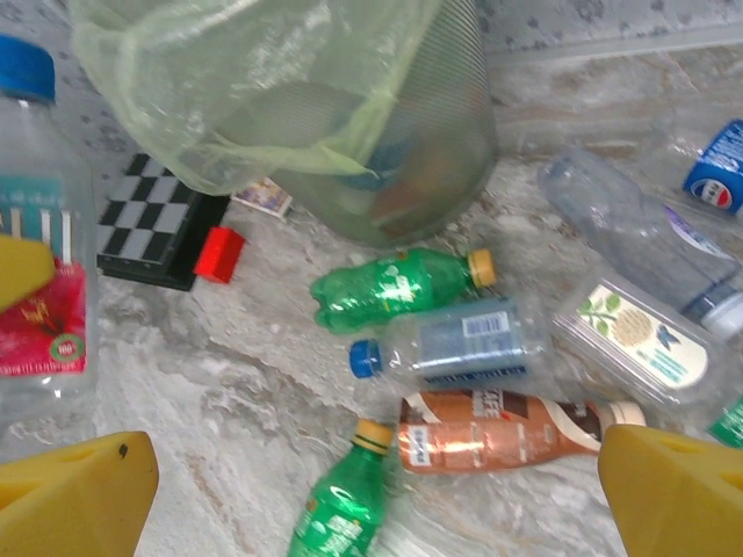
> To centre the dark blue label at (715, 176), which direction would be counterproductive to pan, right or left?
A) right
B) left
B
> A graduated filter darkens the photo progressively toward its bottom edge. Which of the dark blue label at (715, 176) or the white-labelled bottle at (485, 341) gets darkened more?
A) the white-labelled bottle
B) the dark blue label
A
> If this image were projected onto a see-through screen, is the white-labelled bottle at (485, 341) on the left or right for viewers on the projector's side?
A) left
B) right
B
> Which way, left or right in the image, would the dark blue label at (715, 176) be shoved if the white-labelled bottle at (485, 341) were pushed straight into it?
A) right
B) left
A
